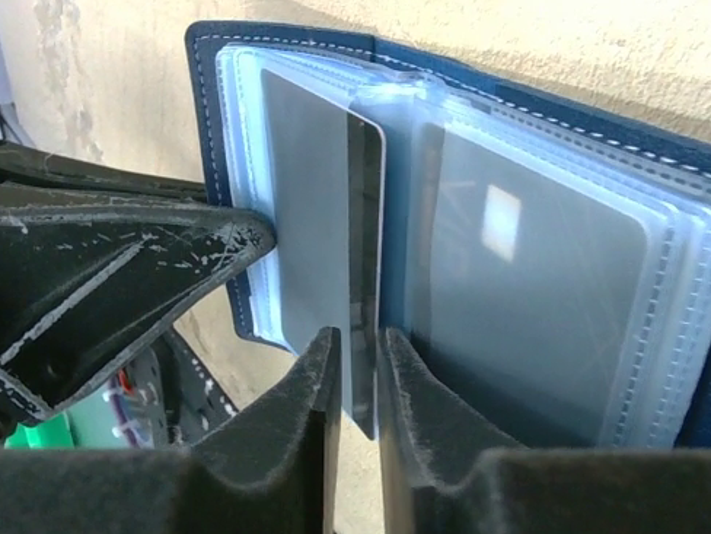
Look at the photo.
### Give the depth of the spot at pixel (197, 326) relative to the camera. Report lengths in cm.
30.4 cm

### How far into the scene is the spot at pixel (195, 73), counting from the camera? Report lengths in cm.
16.9 cm

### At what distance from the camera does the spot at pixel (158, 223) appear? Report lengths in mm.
170 mm

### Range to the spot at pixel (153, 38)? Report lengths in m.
0.245 m

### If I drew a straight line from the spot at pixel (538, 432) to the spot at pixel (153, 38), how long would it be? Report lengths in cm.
20.7 cm

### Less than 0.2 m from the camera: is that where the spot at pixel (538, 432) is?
yes

